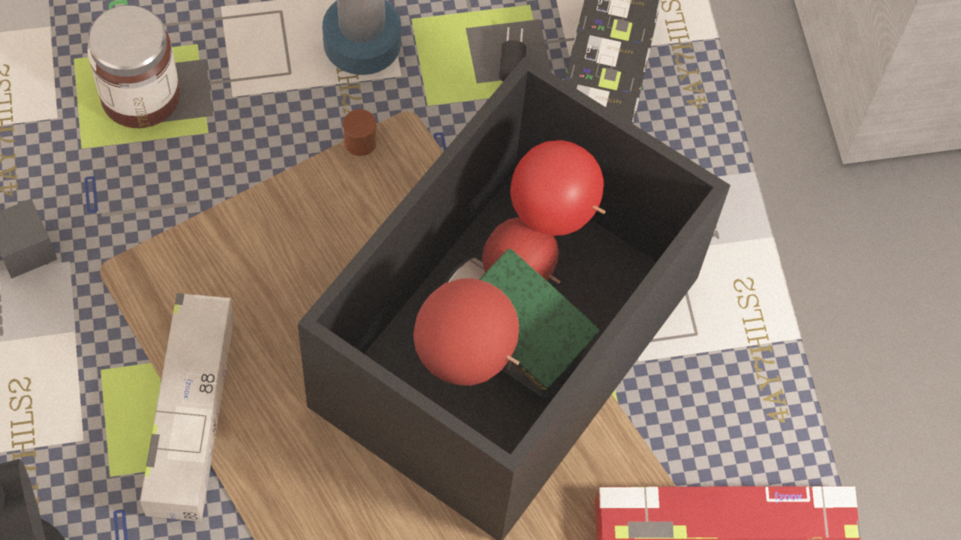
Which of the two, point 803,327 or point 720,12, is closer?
point 803,327

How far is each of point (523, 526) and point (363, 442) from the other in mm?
149

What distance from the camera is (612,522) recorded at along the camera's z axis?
4.695 feet

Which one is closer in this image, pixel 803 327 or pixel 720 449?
pixel 720 449

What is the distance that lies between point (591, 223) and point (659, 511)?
0.284m

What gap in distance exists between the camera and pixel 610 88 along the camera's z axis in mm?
1578

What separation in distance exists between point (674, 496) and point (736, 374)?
145 millimetres

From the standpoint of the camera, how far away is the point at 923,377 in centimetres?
241.2

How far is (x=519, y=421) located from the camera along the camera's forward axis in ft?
4.927

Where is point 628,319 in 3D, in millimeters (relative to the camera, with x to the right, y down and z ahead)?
(113, 38, 1363)

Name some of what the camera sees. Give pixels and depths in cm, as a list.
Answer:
- cube (24,239): 151.5 cm

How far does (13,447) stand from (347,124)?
1.310 feet

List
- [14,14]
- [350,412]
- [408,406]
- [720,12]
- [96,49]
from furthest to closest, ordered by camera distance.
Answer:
[720,12], [14,14], [96,49], [350,412], [408,406]

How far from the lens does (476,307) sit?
4.365 feet

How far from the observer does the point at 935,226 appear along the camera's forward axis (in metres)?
2.516

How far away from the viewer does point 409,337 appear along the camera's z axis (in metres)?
1.531

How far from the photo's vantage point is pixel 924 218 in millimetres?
2520

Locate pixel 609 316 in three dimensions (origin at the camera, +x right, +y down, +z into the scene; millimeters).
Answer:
(112, 40, 1549)
